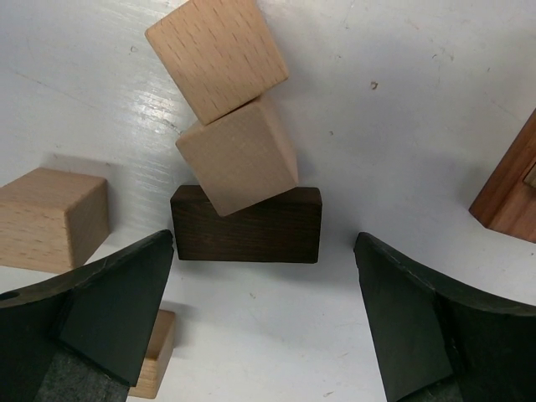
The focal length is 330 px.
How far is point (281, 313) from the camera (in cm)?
17.1
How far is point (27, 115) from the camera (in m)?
0.130
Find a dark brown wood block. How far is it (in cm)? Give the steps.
Pixel: (247, 224)
Endpoints: (173, 223), (319, 225)
Size in the image = √((319 − 173)² + (225 − 223)²) = 146 px
True size ≈ 5.9 cm
Distance from the camera = focal length × true size / size in the image = 330 × 5.9 / 146 = 13.3 cm
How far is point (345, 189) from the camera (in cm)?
13.9
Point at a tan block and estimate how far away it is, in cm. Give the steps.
Pixel: (237, 157)
Endpoints: (223, 117), (258, 202)
Size in the image = √((258 − 223)² + (202 − 117)²) = 92 px
True size ≈ 3.0 cm
Distance from the camera = focal length × true size / size in the image = 330 × 3.0 / 92 = 10.8 cm
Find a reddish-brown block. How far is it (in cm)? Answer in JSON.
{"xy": [511, 188], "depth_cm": 12.3}
